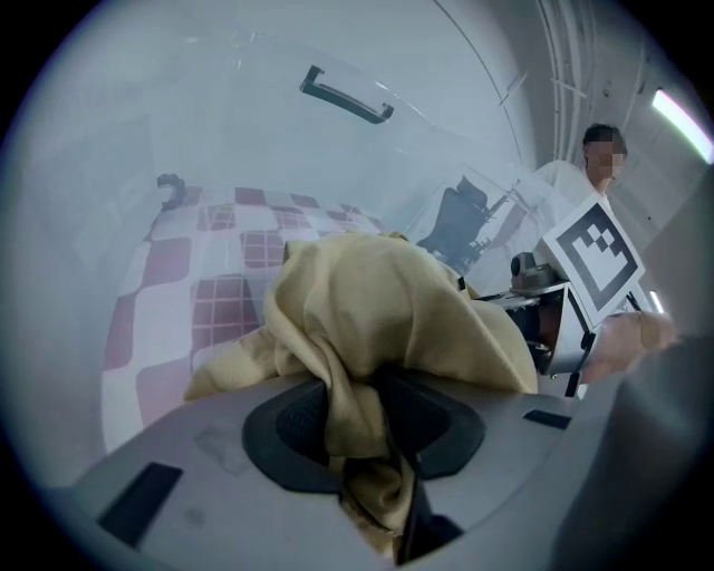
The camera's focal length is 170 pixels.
1. what depth is pixel (389, 360) at
3.7in
2. Compute the depth of pixel (330, 185) in camera coordinates.
15.3in
3. I need to know: is pixel (229, 236) nearer the camera than pixel (379, 225) is? (yes/no)
yes
4. Which of pixel (212, 325) and pixel (391, 175) is at the greater distance from the camera?
pixel (391, 175)
5. Quick one: depth of pixel (351, 196)?
17.4in
6. How far is it from pixel (229, 236) over to pixel (330, 185)?
11.0in
7. Estimate, in the real 3D scene, the distance from pixel (379, 225) to pixel (391, 175).
5.6in
8. Report the point-to-point distance between pixel (351, 196) and pixel (389, 360).
17.9in
